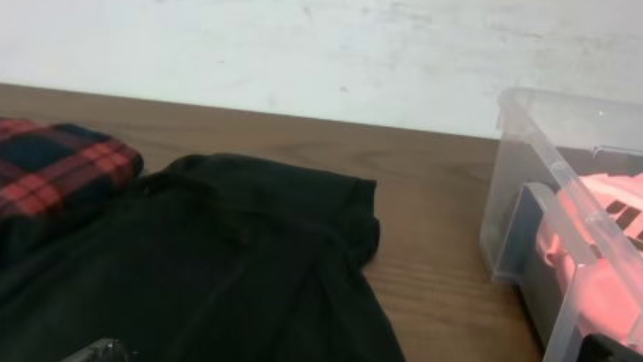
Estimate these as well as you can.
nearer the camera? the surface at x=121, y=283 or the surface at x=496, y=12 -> surface at x=121, y=283
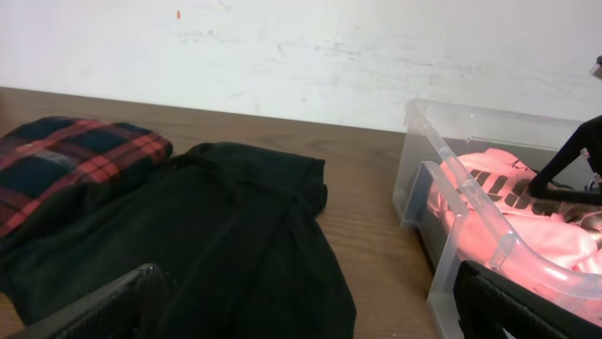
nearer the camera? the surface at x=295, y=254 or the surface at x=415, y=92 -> surface at x=295, y=254
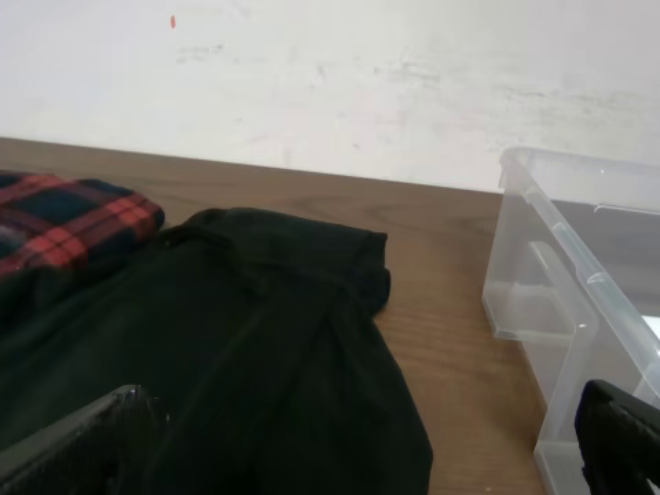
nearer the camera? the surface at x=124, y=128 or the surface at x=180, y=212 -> surface at x=180, y=212
